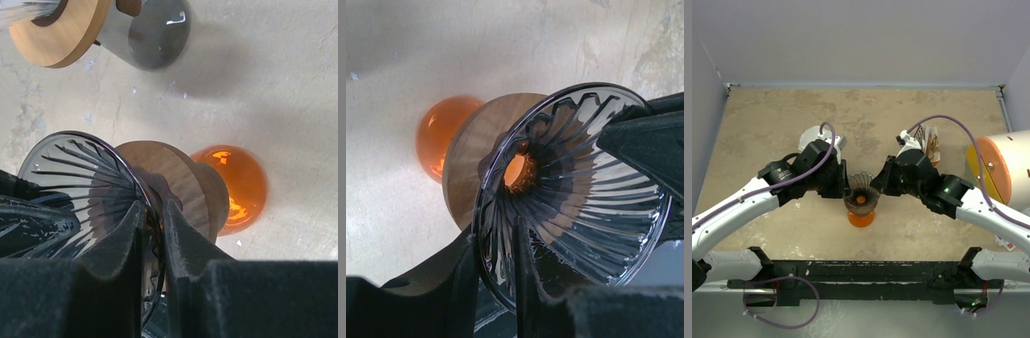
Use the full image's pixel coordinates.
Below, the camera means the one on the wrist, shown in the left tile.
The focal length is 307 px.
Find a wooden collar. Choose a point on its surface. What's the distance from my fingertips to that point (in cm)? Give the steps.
Where the fingertips would meet: pixel (154, 205), depth ≈ 15.0 cm
Wooden collar: pixel (173, 180), depth ≈ 18.6 cm
Ahead = object depth − fingertip depth = 18.6 − 15.0 = 3.6 cm
Right of the fingertips ≈ 1.1 cm
Down from the fingertips ≈ -1.1 cm
Straight-line distance = √(ahead² + right² + down²) = √(3.6² + 1.1² + (-1.1)²) = 3.9 cm
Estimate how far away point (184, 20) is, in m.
0.32
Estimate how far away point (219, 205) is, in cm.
19.6
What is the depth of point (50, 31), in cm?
23.1
